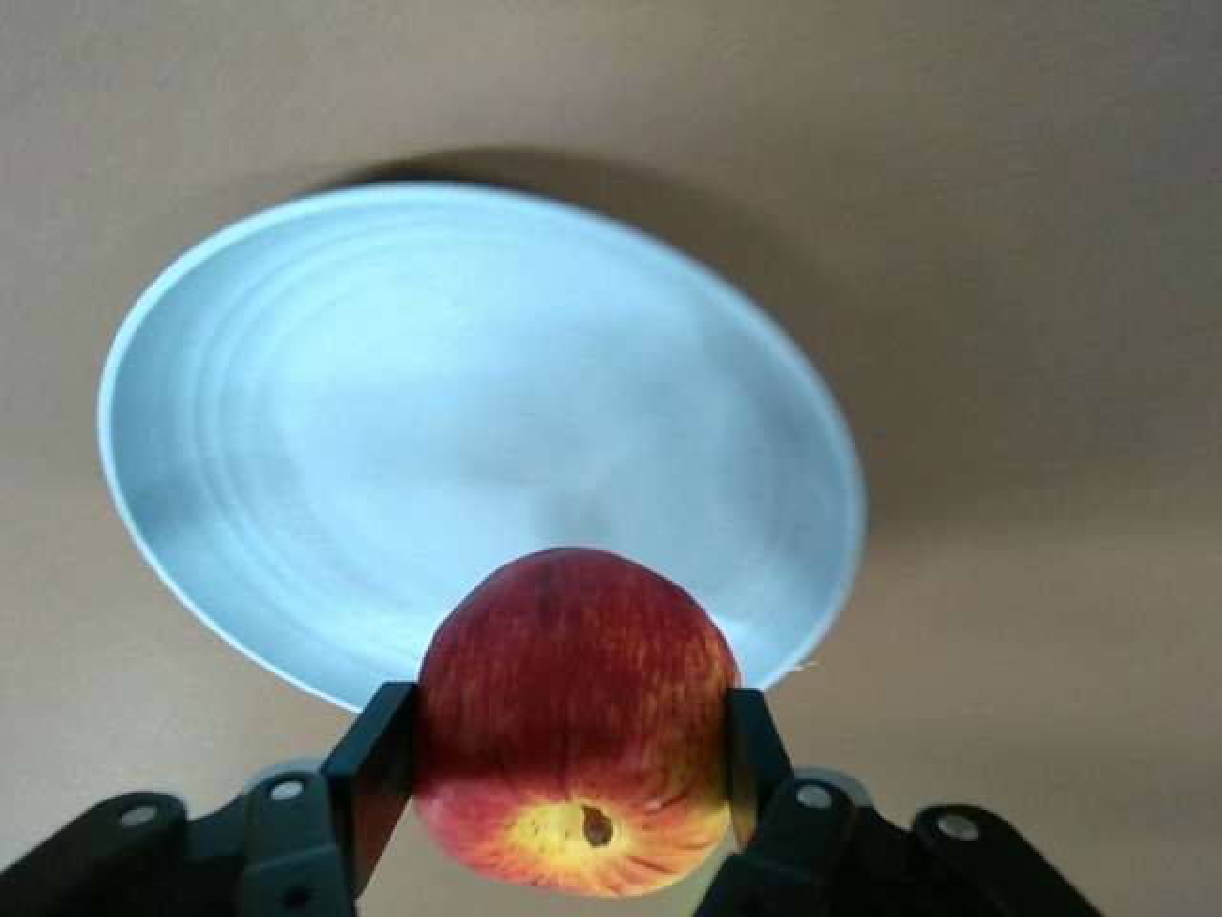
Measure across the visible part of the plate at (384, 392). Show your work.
Actual span ≈ 18.1 cm
Edge pixels: (101, 460), (843, 422)
Apparent span = sqrt((843 - 101)^2 + (460 - 422)^2) = 743 px
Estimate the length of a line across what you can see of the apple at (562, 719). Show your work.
Actual span ≈ 6.0 cm
Edge pixels: (418, 710), (725, 731)
Apparent span = sqrt((725 - 418)^2 + (731 - 710)^2) = 308 px
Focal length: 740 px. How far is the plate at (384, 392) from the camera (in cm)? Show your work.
Depth = focal length * actual span / apparent span = 740 * 18.1 / 743 = 18.0 cm
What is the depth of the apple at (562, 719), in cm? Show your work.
Depth = focal length * actual span / apparent span = 740 * 6.0 / 308 = 14.4 cm
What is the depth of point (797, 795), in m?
0.114
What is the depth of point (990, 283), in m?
0.171
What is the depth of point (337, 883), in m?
0.085
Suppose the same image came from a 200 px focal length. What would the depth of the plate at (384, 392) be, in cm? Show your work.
Depth = focal length * actual span / apparent span = 200 * 18.1 / 743 = 4.9 cm
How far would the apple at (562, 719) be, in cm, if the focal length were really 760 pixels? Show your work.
Depth = focal length * actual span / apparent span = 760 * 6.0 / 308 = 14.8 cm
